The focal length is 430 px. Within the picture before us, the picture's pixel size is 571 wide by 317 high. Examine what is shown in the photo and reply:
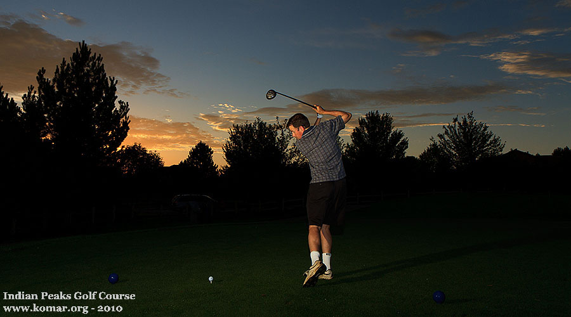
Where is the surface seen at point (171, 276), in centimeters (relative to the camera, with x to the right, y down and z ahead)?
(-160, 166, 607)

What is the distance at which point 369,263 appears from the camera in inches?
278

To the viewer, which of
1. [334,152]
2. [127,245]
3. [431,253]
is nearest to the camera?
[334,152]

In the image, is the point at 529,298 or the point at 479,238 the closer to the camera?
the point at 529,298

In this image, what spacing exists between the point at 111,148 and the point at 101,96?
133 inches

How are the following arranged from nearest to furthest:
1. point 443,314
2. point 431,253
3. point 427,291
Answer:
point 443,314 < point 427,291 < point 431,253

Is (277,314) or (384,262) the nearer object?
(277,314)

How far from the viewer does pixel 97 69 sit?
2739cm

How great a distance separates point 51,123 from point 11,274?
22.0 m

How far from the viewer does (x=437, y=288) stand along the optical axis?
5.20m

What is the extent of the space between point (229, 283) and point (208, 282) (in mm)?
311

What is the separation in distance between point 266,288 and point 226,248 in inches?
171

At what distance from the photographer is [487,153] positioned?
61.5 m

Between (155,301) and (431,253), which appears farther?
(431,253)

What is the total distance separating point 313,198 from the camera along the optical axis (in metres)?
6.13

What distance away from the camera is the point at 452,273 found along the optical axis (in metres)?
6.12

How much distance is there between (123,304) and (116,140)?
2461cm

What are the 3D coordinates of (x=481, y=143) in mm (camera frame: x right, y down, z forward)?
(28066, -2138, 62000)

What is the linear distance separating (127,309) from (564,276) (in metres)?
5.62

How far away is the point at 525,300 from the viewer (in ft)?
15.1

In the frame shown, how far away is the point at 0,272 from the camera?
6.96m

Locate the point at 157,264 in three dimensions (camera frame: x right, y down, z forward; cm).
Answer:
(-216, 178, 729)

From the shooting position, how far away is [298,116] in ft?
21.2
